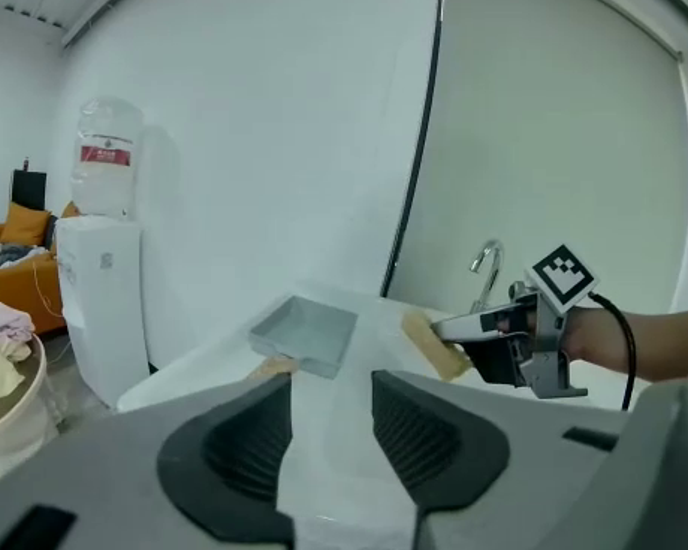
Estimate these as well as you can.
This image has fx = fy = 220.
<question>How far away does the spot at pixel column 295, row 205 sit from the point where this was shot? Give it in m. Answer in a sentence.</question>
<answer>Along the camera's viewing axis, the spot at pixel column 295, row 205 is 0.615m out.</answer>
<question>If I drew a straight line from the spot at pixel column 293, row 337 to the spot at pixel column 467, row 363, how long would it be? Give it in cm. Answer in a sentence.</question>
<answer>The spot at pixel column 293, row 337 and the spot at pixel column 467, row 363 sit about 30.6cm from each other.</answer>
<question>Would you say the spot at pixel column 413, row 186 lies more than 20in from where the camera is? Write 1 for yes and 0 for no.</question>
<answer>1</answer>
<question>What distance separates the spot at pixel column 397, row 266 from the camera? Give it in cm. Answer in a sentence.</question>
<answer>The estimated depth of the spot at pixel column 397, row 266 from the camera is 73.1cm.</answer>
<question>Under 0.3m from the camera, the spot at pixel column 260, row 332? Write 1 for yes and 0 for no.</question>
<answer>0</answer>
